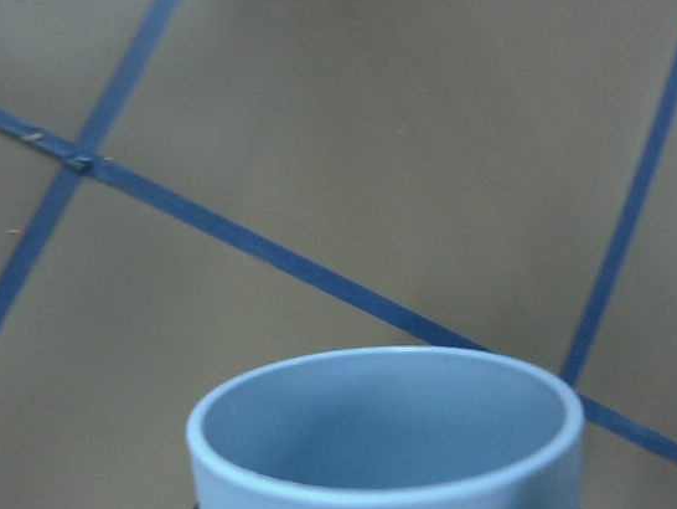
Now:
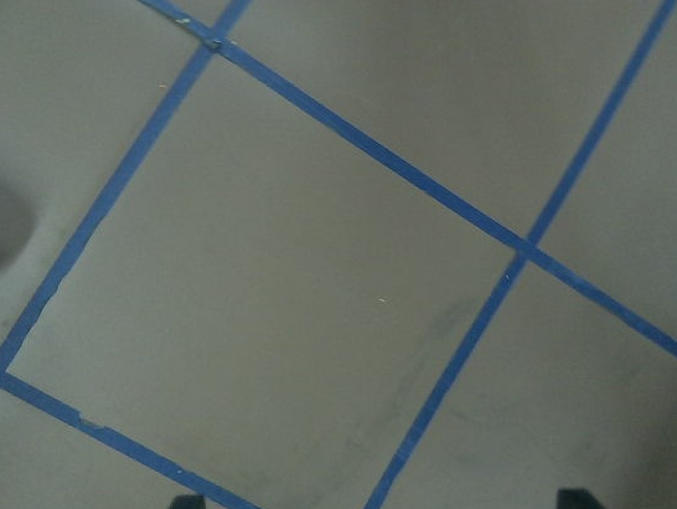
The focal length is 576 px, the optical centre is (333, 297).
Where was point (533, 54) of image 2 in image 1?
[532, 124]
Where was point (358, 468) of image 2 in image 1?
out of view
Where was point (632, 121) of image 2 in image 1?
out of view
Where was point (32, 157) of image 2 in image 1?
out of view
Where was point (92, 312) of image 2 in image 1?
out of view
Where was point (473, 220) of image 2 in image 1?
hidden
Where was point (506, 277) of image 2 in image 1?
hidden
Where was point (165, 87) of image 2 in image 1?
[14, 232]
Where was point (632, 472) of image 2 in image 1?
out of view
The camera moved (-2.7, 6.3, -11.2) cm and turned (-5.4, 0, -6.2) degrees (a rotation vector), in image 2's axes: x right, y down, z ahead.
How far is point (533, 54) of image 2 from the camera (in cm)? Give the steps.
In image 1: (532, 124)
Lens distortion: small
Corrected for the turn = (532, 124) rotated by (5.4, 0, 6.2) degrees = (559, 87)
Parallax in y = 87 - 54 = 33 px
Pixels from centre = 87 - 297 = -210 px
Depth = (focal length × move down - pixels from centre × move ahead) / parallax = (576 × 6.3 - (-210) × (-11.2)) / 33 = (3628.8 - 2352) / 33 = 1276.8 / 33 = 38.7 cm
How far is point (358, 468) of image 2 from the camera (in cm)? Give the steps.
In image 1: out of view, so can't triangulate
Depth ≈ 37.2 cm
